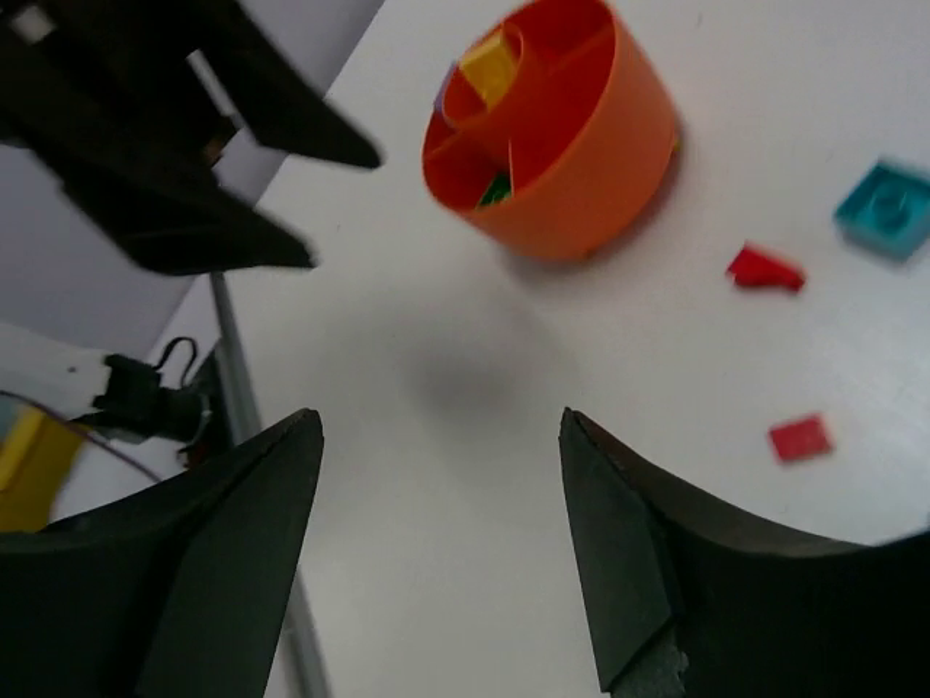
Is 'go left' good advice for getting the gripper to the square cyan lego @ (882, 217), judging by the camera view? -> No.
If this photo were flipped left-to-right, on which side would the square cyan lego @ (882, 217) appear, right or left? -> Left.
